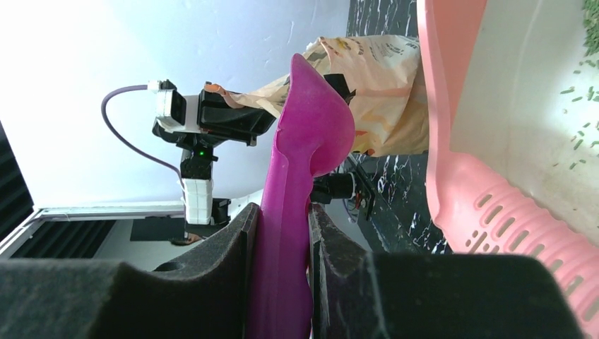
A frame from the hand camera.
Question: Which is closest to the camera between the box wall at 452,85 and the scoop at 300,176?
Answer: scoop

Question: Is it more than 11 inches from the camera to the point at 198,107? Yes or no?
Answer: yes

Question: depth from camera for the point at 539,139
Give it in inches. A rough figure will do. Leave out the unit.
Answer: 10

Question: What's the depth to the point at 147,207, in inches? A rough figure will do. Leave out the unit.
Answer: 40

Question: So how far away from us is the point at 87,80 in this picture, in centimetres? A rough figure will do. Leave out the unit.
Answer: 82

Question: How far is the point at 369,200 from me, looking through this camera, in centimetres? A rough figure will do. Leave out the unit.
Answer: 65

